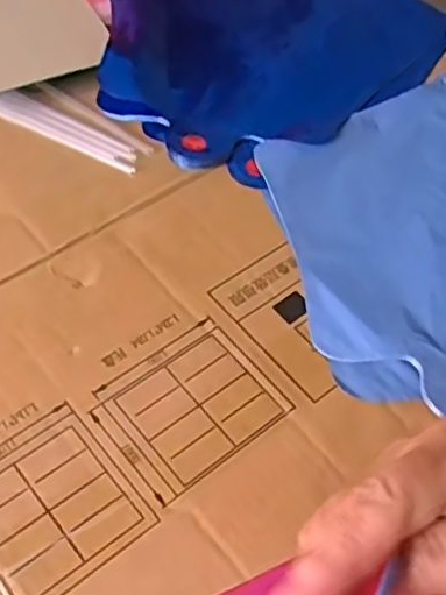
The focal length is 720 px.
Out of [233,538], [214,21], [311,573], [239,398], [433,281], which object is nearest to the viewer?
[311,573]

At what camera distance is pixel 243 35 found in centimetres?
55.9

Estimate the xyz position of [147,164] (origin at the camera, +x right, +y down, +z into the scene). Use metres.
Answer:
(-0.048, -0.084, 0.468)

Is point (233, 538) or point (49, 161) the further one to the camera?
point (49, 161)

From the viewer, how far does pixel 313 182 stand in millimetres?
454

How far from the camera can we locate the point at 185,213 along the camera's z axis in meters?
0.446

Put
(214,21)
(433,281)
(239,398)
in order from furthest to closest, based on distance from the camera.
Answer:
(214,21) → (433,281) → (239,398)

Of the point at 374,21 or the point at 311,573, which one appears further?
the point at 374,21

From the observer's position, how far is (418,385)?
1.223 feet

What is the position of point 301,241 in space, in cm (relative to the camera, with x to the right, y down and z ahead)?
(4.6, -3.3, 43.0)

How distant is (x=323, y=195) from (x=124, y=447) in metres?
0.200

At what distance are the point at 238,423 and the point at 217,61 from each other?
0.947 ft

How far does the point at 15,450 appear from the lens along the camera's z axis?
1.162ft

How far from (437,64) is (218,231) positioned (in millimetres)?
230

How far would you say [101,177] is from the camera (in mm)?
462

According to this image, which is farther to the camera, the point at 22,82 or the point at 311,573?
the point at 22,82

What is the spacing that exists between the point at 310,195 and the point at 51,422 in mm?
206

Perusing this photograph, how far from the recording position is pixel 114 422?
363 millimetres

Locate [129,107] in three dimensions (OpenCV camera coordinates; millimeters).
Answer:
(-62, -126, 497)

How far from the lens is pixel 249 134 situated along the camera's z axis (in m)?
0.485

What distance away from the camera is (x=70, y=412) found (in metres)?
0.365

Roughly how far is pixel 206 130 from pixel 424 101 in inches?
6.17

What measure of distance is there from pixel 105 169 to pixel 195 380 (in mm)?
163
